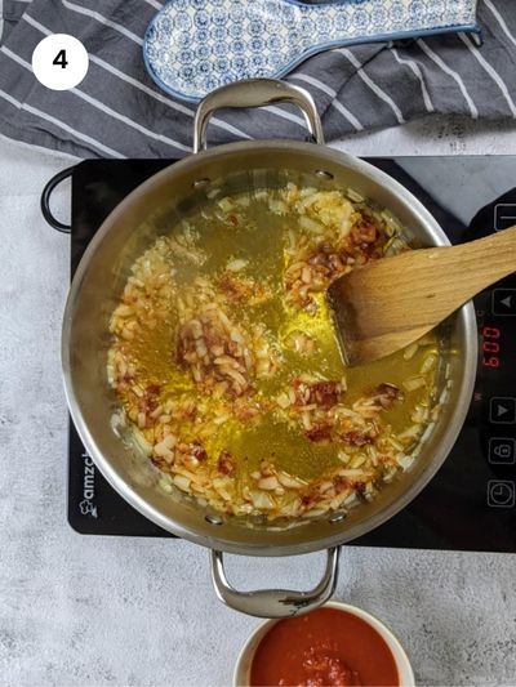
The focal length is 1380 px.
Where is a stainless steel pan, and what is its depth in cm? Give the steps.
Position in the image: (109, 289)
Edge pixels: (225, 88), (259, 614)
Span in the image = √((259 − 225)² + (614 − 88)²) = 527 px
Real span ≈ 37.1 cm
Depth = focal length × real span ÷ span in the image = 1380 × 37.1 ÷ 527 = 97.1 cm
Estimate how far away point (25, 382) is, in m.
1.122
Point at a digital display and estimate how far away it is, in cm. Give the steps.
Position in the image: (490, 347)
Edge pixels: (490, 326), (492, 366)
Span in the image = √((492 − 490)² + (366 − 326)²) = 40 px
Real span ≈ 3.0 cm
Depth = focal length × real span ÷ span in the image = 1380 × 3.0 ÷ 40 = 103.5 cm
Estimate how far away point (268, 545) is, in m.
0.952
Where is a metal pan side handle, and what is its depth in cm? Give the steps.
Position in the image: (256, 99)
Edge pixels: (198, 108), (312, 101)
Span in the image = √((312 − 198)² + (108 − 101)²) = 114 px
Real span ≈ 7.9 cm
Depth = focal length × real span ÷ span in the image = 1380 × 7.9 ÷ 114 = 95.6 cm
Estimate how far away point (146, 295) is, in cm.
101.2
